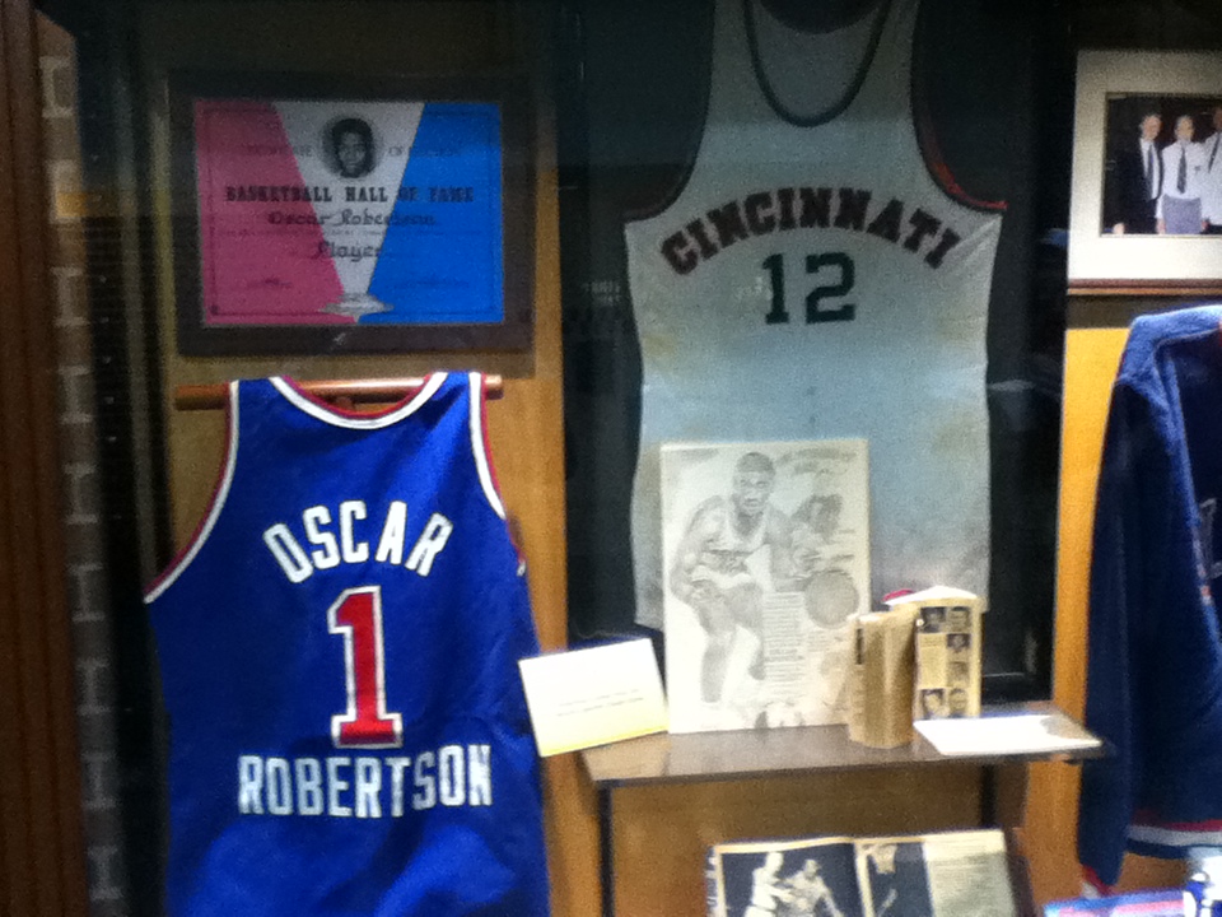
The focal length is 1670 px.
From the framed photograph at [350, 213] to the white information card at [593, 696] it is 0.63 m.
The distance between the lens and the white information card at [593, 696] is 1.97 m.
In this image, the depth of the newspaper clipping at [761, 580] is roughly 2.00 m.
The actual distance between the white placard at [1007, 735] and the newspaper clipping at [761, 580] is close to 0.34 m.
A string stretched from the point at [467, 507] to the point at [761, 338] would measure 0.41 m.
